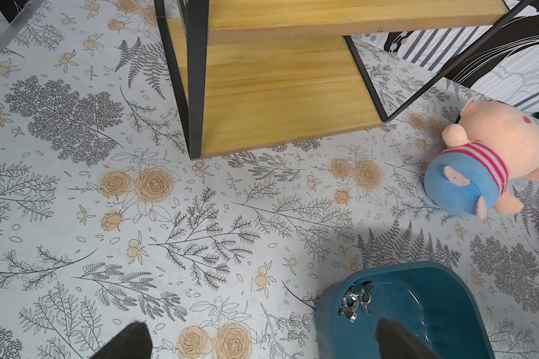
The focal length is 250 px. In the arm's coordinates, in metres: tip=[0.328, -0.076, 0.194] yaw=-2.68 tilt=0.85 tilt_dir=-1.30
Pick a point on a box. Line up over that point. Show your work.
Box: pixel (439, 313)
Going straight down, the gripper lands at: (218, 305)
Gap right in the picture ≈ 0.245 m
Gap up in the picture ≈ -0.009 m
Picture right, in the arm's axes = (cos(yaw), sin(yaw)) = (cos(-2.68), sin(-2.68)) = (-0.895, -0.445)
Picture up, in the arm's axes = (-sin(yaw), cos(yaw)) = (0.445, -0.895)
Move = gap right × picture right + gap up × picture up = 0.245 × (-0.895, -0.445) + (-0.009) × (0.445, -0.895) = (-0.223, -0.101) m
Target = tip + move = (0.328, -0.076) + (-0.223, -0.101) = (0.105, -0.177) m
Length of the move = √((-0.223)² + (-0.101)²) = 0.245 m
Lined up before the move (within 0.02 m)? 0.245 ≥ 0.02, so no
